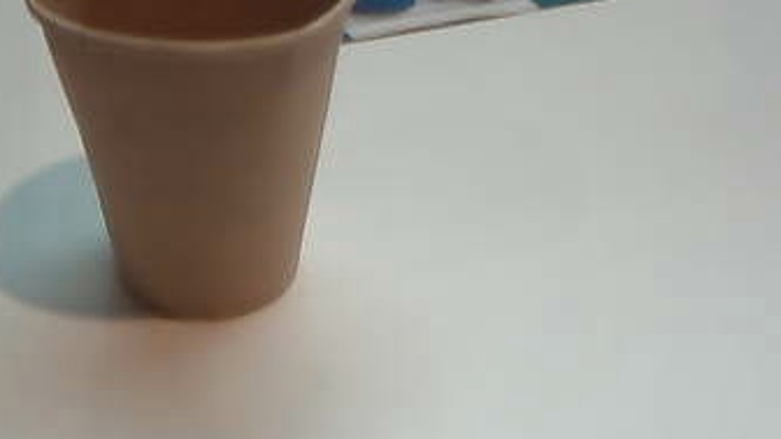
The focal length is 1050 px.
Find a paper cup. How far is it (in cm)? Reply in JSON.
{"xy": [191, 12], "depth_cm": 28.3}
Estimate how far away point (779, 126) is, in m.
0.368
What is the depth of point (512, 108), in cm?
36.8
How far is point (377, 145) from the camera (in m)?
0.350
